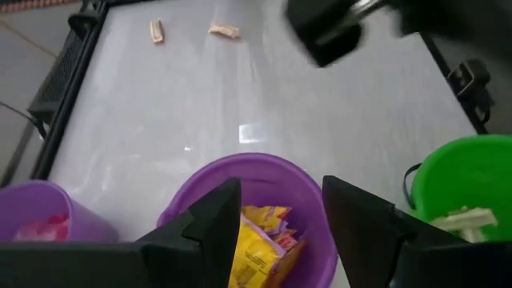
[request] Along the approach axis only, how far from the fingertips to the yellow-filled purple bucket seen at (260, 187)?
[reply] 18.1 cm
